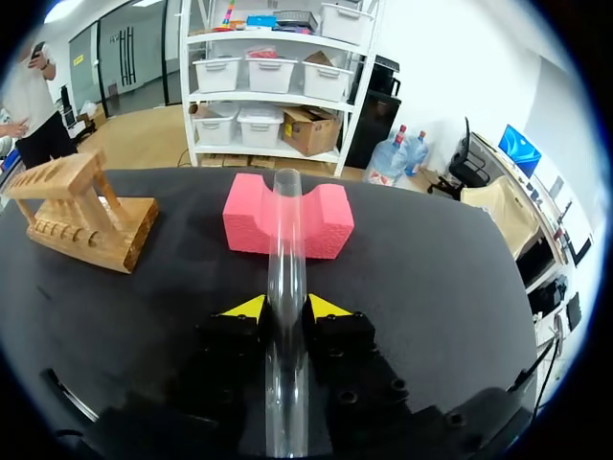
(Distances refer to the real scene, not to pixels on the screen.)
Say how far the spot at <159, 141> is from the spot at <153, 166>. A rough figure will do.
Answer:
Around 0.5 m, point to point.
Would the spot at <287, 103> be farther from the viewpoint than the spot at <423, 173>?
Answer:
No
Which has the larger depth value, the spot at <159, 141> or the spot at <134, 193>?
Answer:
It would be the spot at <159, 141>.
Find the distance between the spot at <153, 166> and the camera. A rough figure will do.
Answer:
I'd say 1.4 m.
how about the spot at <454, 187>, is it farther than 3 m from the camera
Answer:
No
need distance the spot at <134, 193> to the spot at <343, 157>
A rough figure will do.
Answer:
1.5 m
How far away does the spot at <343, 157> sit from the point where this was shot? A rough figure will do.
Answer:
About 1.4 m.
